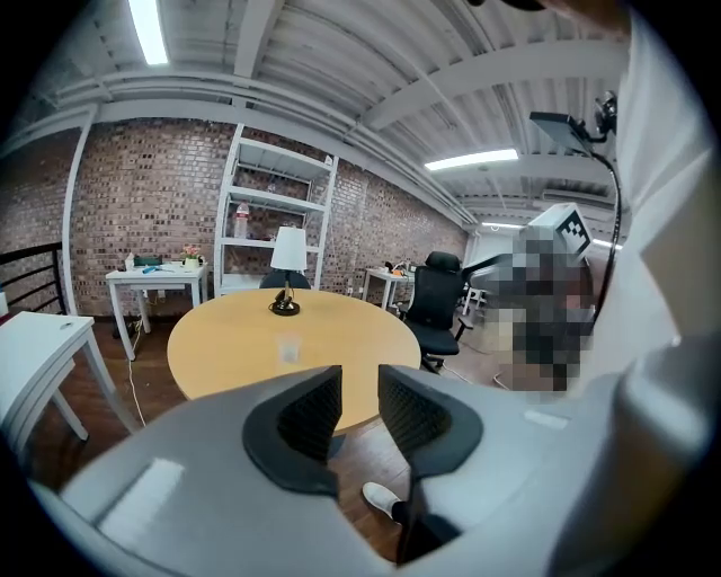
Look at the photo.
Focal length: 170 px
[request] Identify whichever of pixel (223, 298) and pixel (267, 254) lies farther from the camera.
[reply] pixel (267, 254)
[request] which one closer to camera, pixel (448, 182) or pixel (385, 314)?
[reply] pixel (385, 314)
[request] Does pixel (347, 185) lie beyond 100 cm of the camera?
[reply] yes
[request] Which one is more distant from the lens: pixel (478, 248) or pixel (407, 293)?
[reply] pixel (478, 248)
